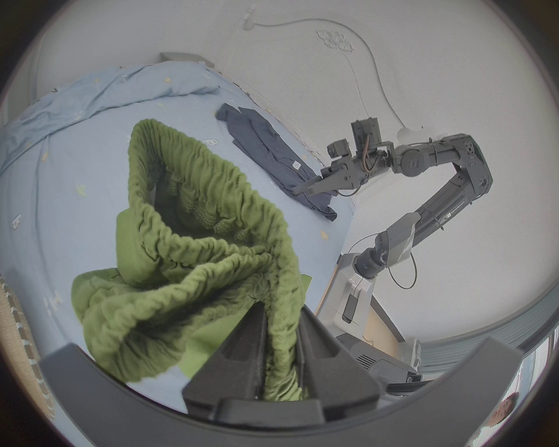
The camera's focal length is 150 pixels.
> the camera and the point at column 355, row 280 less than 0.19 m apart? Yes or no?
No.
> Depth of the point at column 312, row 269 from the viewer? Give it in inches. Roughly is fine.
I'd estimate 16 in.
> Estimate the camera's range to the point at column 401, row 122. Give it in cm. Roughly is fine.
Close to 49 cm.
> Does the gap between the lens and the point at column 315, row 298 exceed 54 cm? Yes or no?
No.
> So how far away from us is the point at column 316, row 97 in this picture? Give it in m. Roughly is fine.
0.63 m or so.
